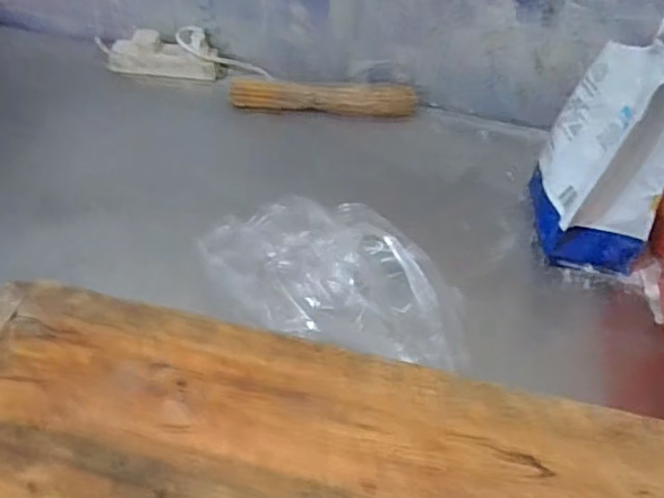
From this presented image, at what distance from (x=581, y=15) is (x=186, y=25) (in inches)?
25.02

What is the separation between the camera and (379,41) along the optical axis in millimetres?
998

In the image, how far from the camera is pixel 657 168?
0.740m

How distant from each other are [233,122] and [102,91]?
0.708 feet

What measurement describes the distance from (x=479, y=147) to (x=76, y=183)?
0.614 m

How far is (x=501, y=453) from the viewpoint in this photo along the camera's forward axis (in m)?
0.565

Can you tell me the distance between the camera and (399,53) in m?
1.003

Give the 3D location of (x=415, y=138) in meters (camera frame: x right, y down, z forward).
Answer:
(0.136, -0.179, 1.027)

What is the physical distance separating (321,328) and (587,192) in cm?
38.8

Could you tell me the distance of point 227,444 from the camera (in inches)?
21.69

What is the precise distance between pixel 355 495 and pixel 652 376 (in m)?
0.423

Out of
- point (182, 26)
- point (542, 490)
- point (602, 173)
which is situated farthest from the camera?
point (182, 26)

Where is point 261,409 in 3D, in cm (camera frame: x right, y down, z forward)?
(-6.4, 14.5, 57.3)

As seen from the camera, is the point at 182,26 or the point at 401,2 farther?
the point at 182,26

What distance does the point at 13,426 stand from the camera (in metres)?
0.534

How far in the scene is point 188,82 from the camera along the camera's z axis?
3.450 feet

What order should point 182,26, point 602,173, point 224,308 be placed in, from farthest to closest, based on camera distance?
1. point 182,26
2. point 602,173
3. point 224,308

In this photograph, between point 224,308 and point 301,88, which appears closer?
point 224,308

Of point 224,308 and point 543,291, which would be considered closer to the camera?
point 224,308

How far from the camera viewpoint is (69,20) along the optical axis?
3.664 ft

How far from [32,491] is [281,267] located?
303mm

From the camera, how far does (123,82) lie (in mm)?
1037

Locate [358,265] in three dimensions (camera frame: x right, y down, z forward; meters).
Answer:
(0.028, 0.017, 0.670)
